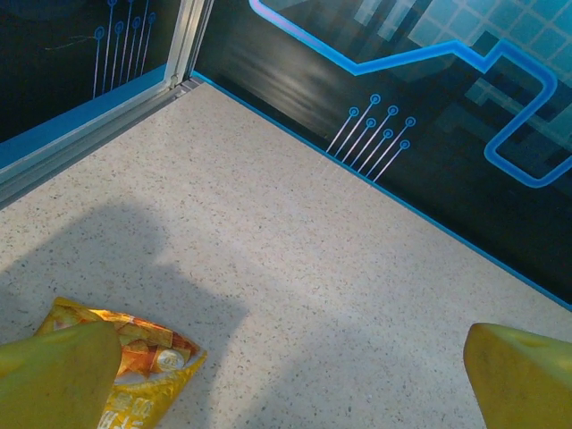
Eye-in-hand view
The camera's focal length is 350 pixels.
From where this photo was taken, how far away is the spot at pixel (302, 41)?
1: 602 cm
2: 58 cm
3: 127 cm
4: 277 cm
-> 2
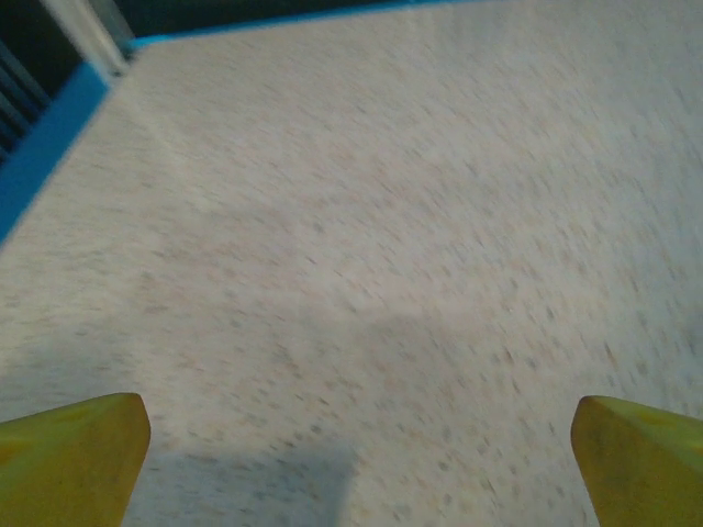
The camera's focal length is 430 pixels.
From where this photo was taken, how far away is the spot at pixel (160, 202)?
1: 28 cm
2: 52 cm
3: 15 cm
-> 1
